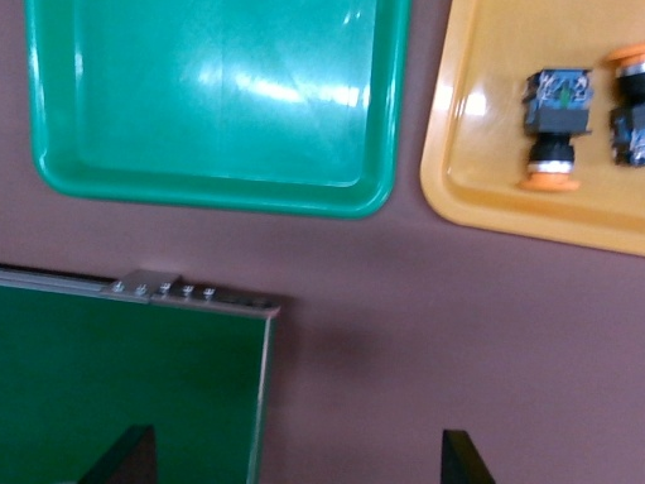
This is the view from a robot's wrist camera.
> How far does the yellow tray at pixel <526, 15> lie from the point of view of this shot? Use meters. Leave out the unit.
0.331
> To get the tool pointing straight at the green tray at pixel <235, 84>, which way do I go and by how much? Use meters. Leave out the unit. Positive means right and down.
-0.058, -0.165
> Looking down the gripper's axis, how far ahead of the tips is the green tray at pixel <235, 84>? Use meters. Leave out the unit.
0.204
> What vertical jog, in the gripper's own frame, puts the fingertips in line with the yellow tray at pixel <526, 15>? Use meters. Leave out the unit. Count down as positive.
-0.208
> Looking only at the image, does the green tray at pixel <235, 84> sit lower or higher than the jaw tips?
higher
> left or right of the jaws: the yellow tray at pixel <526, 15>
right
